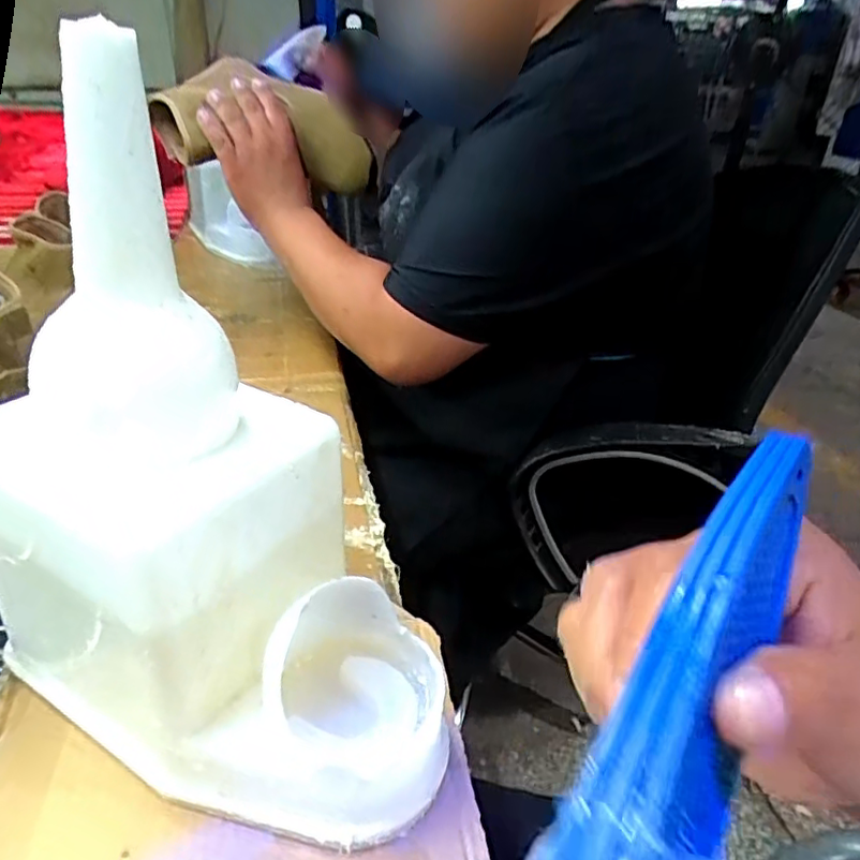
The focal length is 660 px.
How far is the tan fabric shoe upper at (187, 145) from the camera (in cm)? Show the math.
Edge pixels: (149, 111), (370, 148)
Real size: about 24.5 cm
Size in pixels = sqrt((370 - 149)^2 + (148 - 111)^2) = 224 px
Depth = focal length * real size / size in pixels = 660 * 24.5 / 224 = 72.2 cm
